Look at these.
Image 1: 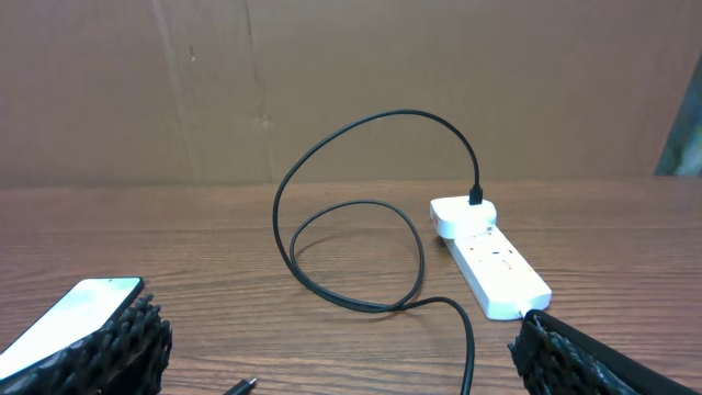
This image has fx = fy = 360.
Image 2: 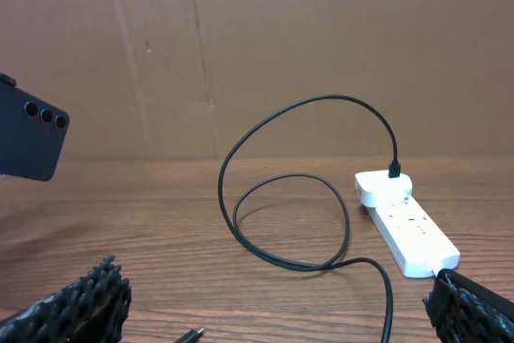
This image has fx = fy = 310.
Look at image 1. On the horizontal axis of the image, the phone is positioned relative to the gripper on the left.
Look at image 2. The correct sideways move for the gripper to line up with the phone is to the left.
